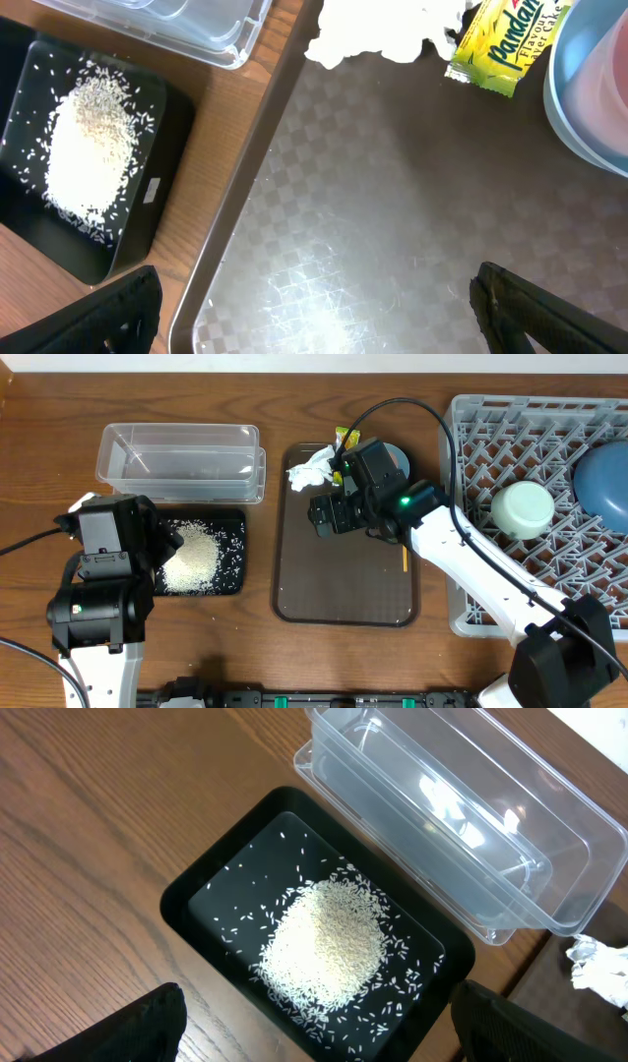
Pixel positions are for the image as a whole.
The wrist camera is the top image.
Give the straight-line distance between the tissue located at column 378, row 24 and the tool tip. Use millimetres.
181 millimetres
